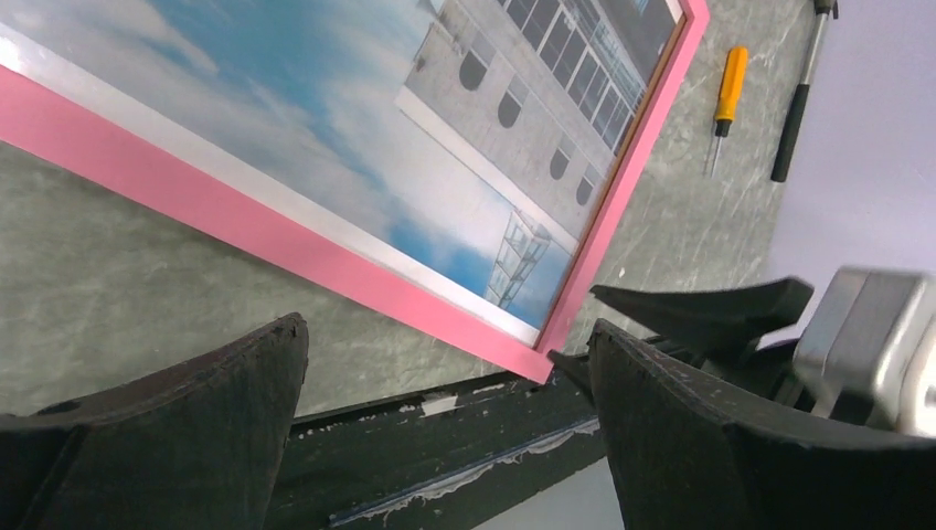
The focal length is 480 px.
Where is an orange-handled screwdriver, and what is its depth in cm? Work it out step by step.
Pixel: (732, 80)
Endpoints: (714, 175), (739, 46)
Size in pixels = sqrt((739 - 714)^2 + (175 - 46)^2) = 131 px
Real size: about 12.7 cm
Depth = focal length * real size / size in pixels = 480 * 12.7 / 131 = 46.5 cm
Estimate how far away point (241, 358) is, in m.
0.105
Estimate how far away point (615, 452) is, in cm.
12.1
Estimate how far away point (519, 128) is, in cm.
29.2
